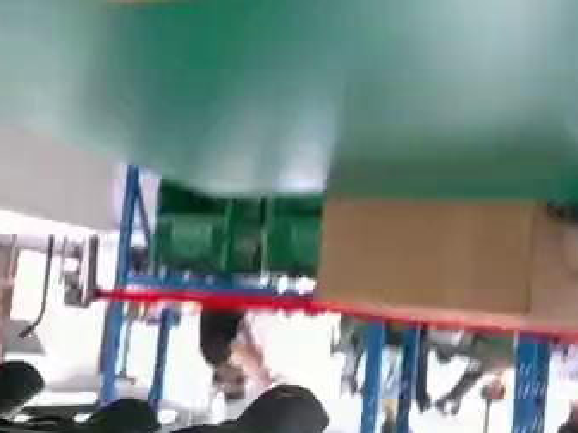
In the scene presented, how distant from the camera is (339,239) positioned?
2.575 feet

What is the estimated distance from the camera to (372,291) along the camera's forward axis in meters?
0.760

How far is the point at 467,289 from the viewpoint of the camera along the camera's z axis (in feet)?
2.341

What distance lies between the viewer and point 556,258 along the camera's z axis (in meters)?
0.726
